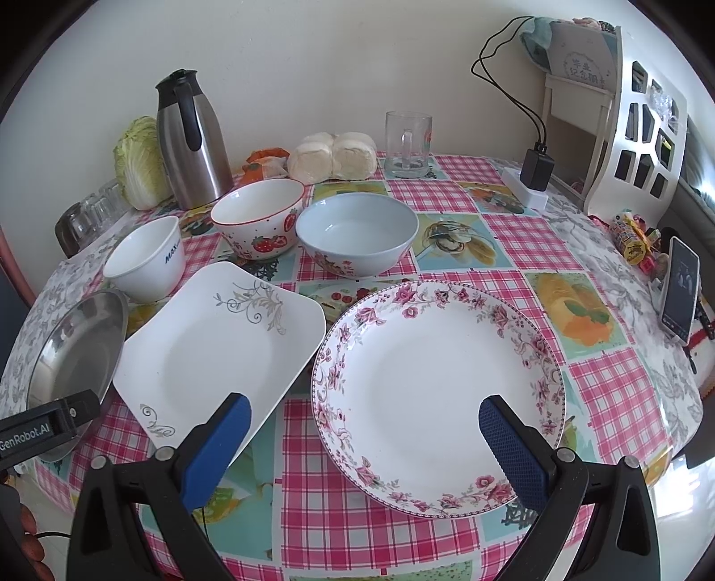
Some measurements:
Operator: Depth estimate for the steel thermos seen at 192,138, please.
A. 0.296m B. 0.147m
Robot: A. 0.296m
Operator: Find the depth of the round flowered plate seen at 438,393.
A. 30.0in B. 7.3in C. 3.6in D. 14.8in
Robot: B. 7.3in
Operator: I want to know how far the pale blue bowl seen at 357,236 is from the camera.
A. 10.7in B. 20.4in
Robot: A. 10.7in
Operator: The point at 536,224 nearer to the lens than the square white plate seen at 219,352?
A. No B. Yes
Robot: A. No
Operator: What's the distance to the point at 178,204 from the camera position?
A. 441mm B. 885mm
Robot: A. 441mm
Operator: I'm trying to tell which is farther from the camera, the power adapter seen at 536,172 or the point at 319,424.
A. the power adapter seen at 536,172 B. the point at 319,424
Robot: A. the power adapter seen at 536,172
